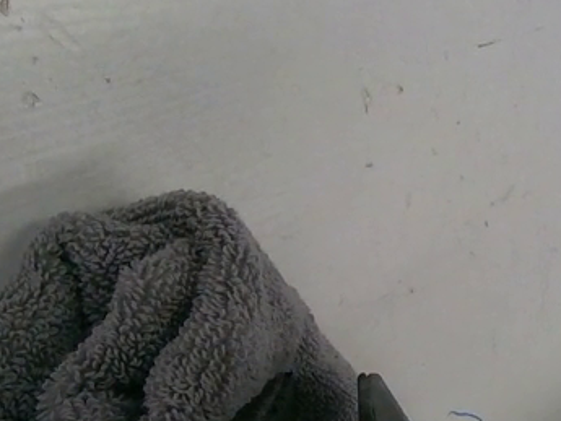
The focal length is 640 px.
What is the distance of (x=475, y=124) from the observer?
23.1 centimetres

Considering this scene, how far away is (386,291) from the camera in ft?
0.691

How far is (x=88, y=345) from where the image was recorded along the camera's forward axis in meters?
0.122

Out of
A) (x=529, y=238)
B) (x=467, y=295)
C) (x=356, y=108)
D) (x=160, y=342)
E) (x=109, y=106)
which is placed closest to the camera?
(x=160, y=342)

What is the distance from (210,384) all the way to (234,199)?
0.224 ft

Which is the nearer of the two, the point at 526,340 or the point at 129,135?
the point at 129,135

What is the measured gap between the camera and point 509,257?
0.250m

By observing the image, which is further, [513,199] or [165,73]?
[513,199]

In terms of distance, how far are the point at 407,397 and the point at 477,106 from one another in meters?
0.110

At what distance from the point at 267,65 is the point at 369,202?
0.179 feet

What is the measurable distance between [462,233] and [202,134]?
0.364ft

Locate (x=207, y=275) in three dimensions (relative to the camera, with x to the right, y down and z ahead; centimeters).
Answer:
(-1.4, 1.3, 12.7)

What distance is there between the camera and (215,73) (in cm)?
17.0

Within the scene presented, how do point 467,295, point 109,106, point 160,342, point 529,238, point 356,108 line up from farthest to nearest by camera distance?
point 529,238 > point 467,295 > point 356,108 > point 109,106 > point 160,342

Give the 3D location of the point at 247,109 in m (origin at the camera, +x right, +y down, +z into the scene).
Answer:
(-0.008, -0.027, 0.176)

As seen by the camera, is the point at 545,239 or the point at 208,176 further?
the point at 545,239

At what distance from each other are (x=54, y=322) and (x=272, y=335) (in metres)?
0.043

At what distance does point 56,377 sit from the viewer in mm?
122

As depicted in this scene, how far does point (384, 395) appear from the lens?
0.388 feet

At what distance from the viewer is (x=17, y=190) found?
0.145 metres

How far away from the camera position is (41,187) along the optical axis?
0.148 m

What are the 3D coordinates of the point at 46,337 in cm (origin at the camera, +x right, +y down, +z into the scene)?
(-4.6, 2.5, 13.0)

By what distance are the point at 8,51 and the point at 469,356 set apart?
0.608 feet
